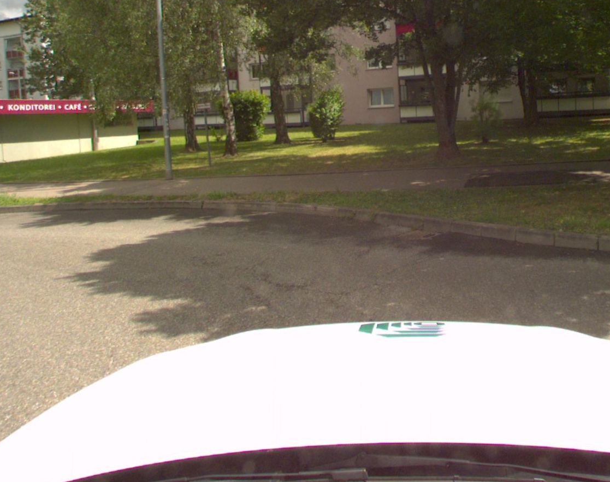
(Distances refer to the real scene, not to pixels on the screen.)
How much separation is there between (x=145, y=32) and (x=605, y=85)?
87.9ft

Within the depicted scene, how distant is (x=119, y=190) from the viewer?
14254mm

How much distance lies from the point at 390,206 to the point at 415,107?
2725 centimetres

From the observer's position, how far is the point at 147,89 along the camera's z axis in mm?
17432

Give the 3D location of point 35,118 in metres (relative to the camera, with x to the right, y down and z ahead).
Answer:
(-14.76, -6.97, 31.79)

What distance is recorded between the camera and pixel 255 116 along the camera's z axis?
3005cm

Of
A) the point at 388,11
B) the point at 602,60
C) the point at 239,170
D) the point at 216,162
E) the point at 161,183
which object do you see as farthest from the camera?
the point at 216,162

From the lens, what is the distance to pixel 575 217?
249 inches

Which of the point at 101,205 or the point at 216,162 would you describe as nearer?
the point at 101,205

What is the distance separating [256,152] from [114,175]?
5843 mm

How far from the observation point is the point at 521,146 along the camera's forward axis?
625 inches

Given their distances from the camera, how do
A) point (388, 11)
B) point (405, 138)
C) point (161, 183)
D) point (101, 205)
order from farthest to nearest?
point (405, 138)
point (161, 183)
point (101, 205)
point (388, 11)

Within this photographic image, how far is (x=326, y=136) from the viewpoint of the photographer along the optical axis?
24.0 metres

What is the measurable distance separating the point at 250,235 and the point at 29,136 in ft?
92.3

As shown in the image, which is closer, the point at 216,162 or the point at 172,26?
the point at 172,26

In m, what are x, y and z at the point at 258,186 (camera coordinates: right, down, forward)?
(-1.02, -1.28, 12.68)

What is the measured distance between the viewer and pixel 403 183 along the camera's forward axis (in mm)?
10760

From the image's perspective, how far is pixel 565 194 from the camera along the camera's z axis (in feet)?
26.1

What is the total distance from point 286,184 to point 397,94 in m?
25.9

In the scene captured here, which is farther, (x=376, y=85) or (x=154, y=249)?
(x=376, y=85)

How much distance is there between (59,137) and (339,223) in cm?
2917

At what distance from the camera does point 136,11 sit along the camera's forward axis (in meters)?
15.7

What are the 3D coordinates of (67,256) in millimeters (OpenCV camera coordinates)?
(-3025, 122, 7815)
